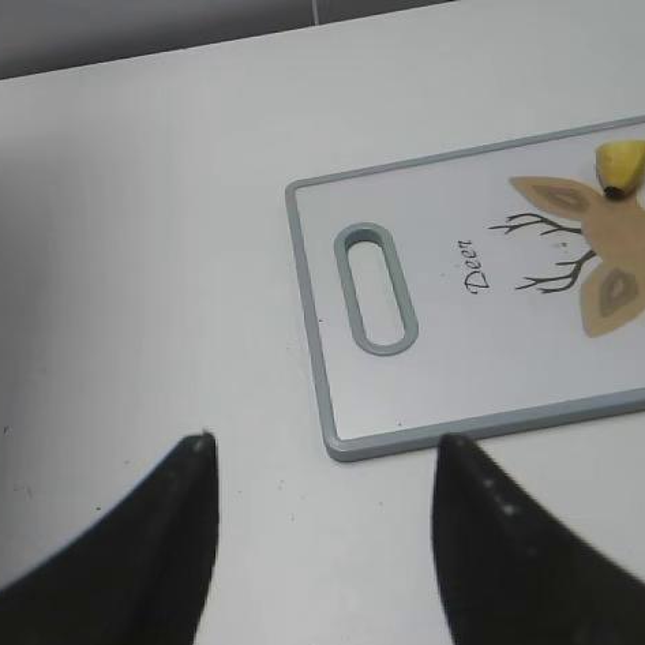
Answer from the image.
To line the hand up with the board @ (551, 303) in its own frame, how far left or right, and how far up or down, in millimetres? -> To line the gripper up with the board @ (551, 303) in its own frame, it should move 140 millimetres to the right and 67 millimetres down.
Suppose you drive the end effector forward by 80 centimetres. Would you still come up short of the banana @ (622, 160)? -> no
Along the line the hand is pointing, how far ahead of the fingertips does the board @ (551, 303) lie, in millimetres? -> The forward distance from the fingertips along the gripper's pointing direction to the board @ (551, 303) is 276 millimetres.
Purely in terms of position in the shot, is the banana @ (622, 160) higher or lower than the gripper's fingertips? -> In the shot, the banana @ (622, 160) appears higher than the gripper's fingertips.
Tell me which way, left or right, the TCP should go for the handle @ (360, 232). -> The handle @ (360, 232) lies to the gripper's right.
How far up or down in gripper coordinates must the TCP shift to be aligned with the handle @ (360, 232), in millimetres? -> In gripper coordinates, the vertical correction needed to align with the handle @ (360, 232) is 42 millimetres down.
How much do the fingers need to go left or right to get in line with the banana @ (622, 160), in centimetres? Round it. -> The left-right offset of the banana @ (622, 160) with respect to the end effector is 20 centimetres to the right.
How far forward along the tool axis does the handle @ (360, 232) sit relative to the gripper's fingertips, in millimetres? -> The along-axis distance from the fingertips to the handle @ (360, 232) works out to 345 millimetres.
